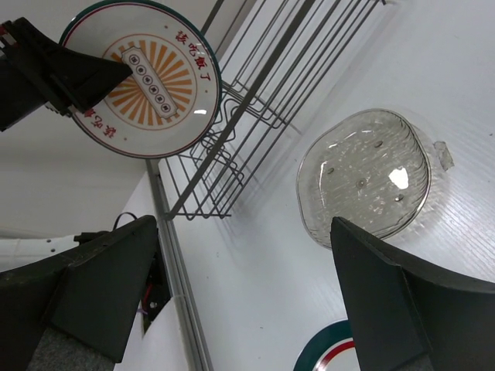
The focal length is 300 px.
**so is the translucent grey plate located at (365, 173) left of the tool tip or what**
Nope.

**Along the viewing direction, how far away is the dish rack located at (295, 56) in cm? Number only.**
48.0

**What's the approach distance from the fingertips to the translucent grey plate in cm? Number only.**
13.5

**how far is the dish rack off the gripper centerline, left or right in cm?**
right: 6.8

